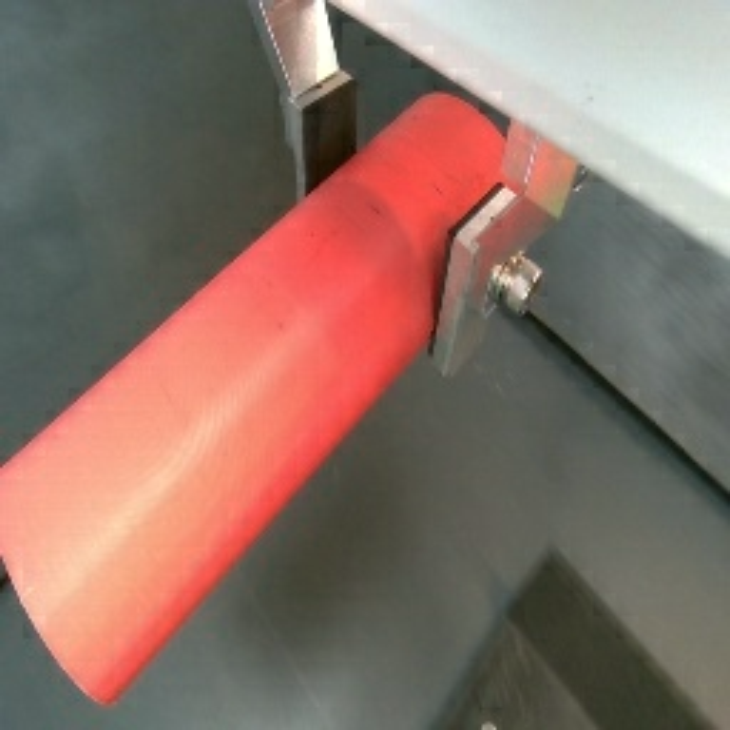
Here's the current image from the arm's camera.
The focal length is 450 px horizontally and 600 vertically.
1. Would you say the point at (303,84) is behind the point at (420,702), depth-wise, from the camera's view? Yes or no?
no
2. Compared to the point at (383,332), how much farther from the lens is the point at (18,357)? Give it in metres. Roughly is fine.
0.13
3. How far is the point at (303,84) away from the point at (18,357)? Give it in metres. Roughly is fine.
0.22
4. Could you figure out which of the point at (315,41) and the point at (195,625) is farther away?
point at (195,625)
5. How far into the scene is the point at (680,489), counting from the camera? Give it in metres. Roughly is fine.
0.29
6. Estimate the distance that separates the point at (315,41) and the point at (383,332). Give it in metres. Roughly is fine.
0.07
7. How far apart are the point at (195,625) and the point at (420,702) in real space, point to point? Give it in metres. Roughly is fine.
0.13
